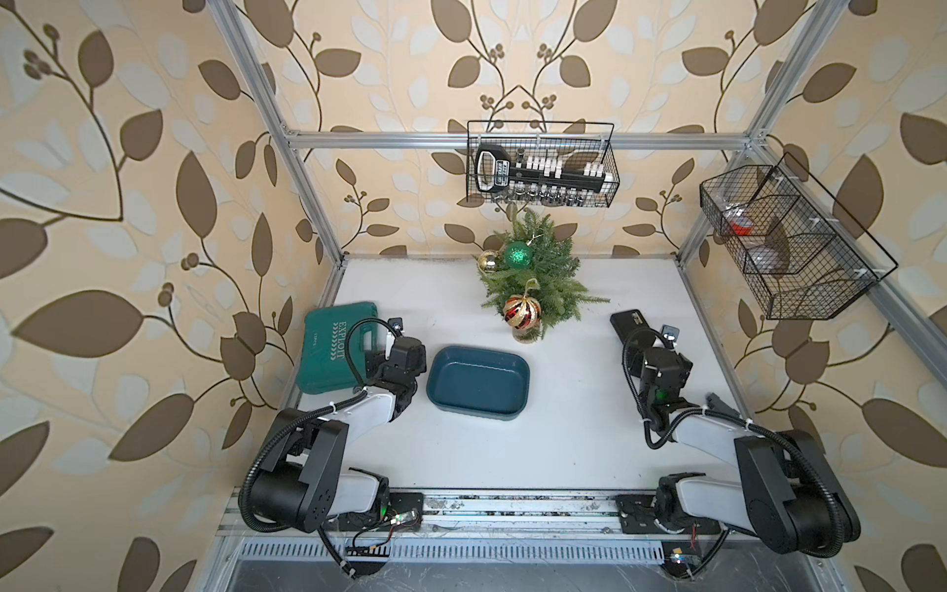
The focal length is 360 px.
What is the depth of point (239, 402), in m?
0.80
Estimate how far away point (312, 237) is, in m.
1.14
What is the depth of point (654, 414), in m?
0.69
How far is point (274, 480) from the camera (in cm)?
43.7
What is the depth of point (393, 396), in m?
0.64
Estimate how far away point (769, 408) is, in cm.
89.5
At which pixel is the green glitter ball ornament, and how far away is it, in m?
(519, 255), 0.718 m
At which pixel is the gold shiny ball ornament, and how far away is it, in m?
(489, 261), 0.798 m
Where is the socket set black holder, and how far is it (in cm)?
(494, 171), 86.8 cm
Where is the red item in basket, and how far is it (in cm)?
(741, 226), 82.7 cm
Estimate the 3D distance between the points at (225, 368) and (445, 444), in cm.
69.8
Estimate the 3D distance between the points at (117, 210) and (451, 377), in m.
0.70
